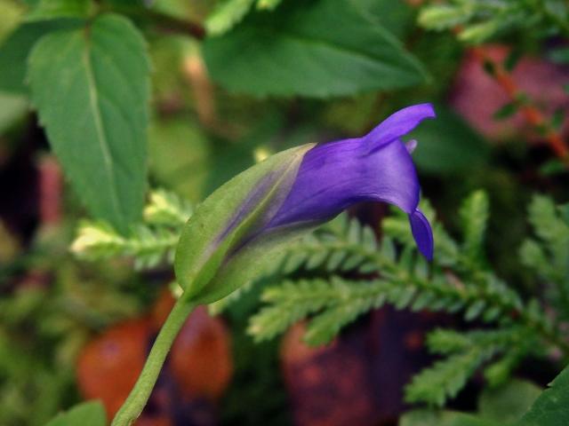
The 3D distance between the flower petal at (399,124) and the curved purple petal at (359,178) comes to 0.8 cm.
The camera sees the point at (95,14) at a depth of 16.9 cm.
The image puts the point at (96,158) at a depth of 16.0 cm.
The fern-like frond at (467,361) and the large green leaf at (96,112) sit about 6.0 cm from each other.
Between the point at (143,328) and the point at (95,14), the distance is 5.5 cm.
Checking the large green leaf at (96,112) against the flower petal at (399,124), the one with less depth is the flower petal.
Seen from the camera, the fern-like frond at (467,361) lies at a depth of 15.0 cm.
